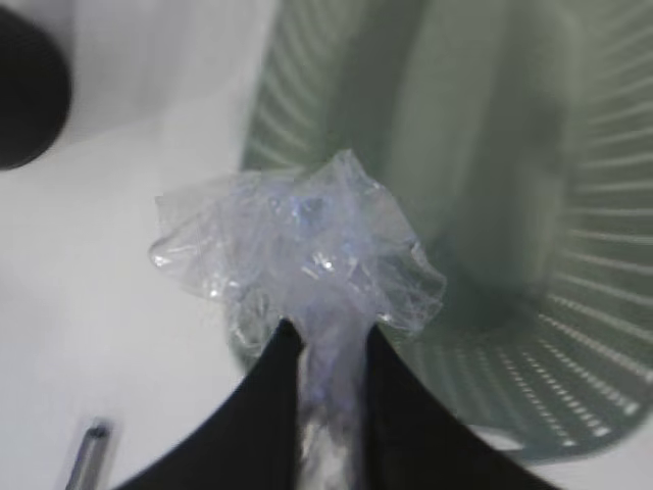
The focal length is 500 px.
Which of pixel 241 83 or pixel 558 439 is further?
pixel 241 83

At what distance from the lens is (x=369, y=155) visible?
0.250m

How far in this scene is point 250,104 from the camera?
0.861ft

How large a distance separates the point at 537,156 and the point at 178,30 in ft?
0.639

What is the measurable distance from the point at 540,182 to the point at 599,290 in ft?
0.197

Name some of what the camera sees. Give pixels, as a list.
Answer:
- crumpled clear plastic sheet (301,246)

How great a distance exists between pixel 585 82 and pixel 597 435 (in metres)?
0.165

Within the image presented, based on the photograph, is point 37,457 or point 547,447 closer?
point 547,447

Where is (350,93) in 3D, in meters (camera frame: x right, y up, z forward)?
(0.011, 0.067, 0.253)

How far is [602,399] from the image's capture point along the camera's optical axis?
0.179m

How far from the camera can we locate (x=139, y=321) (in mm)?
267

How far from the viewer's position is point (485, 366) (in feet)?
0.714

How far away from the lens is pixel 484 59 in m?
0.251

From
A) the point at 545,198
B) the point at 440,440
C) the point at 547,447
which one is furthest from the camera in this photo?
the point at 545,198

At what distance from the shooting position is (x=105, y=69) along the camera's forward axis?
0.267 meters

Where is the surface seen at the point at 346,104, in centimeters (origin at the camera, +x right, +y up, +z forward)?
(0.9, 6.1, 25.3)

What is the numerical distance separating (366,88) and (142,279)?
154 mm

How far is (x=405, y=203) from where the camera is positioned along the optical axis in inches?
9.74
